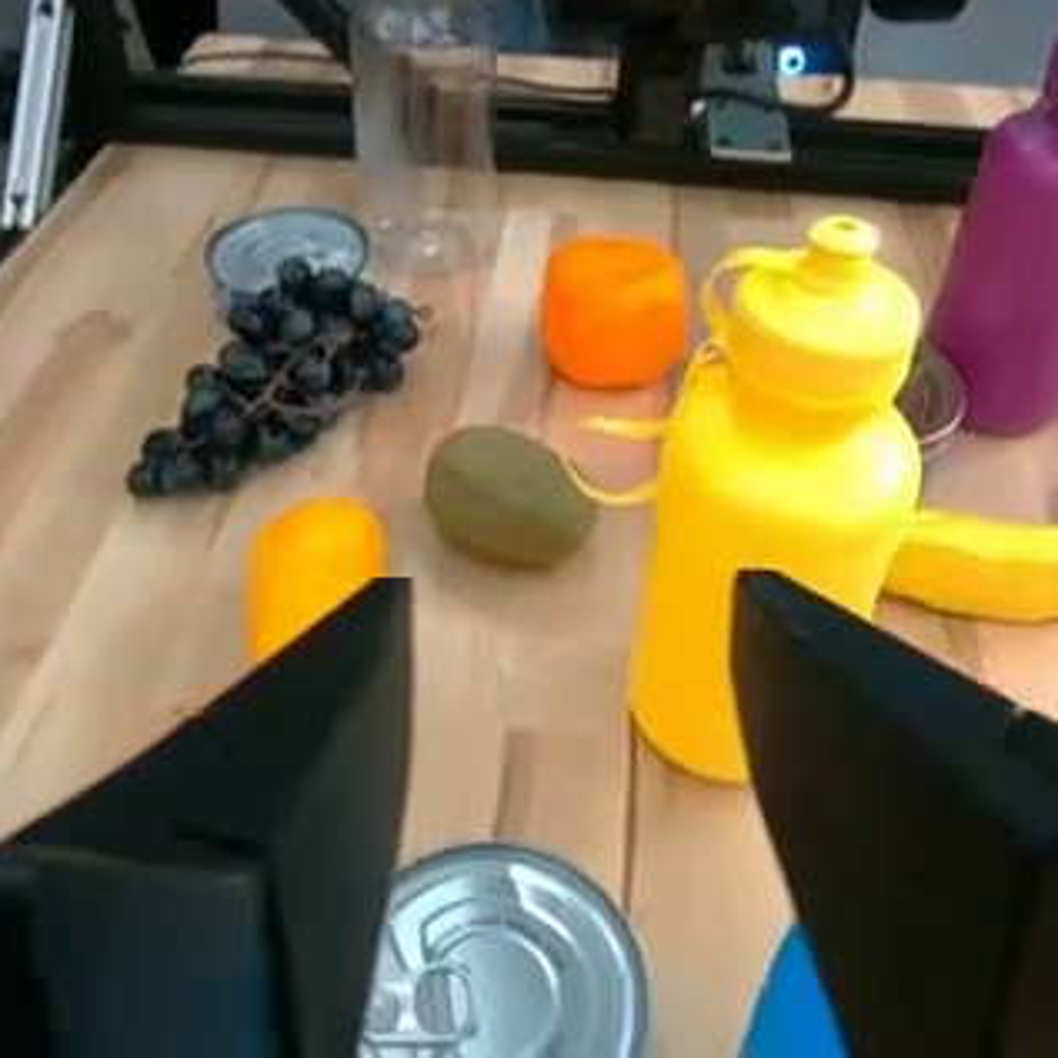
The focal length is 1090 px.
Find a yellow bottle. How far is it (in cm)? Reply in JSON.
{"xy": [789, 452], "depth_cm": 28.8}
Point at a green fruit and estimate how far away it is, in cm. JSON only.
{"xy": [508, 505], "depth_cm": 42.0}
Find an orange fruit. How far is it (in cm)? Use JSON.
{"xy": [322, 542], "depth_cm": 38.8}
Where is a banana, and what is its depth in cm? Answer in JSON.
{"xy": [1012, 572], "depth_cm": 40.8}
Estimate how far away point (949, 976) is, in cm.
6.7
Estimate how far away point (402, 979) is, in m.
0.290
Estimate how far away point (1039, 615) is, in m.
0.417
